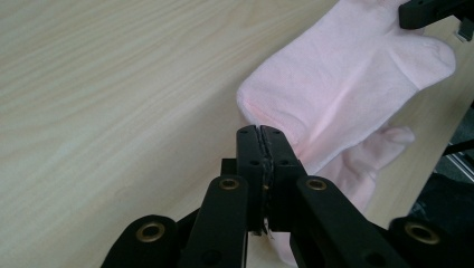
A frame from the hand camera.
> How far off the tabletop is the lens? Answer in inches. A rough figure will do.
7 inches
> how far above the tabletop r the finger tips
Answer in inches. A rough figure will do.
3 inches
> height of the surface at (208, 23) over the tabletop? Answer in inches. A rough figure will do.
0 inches
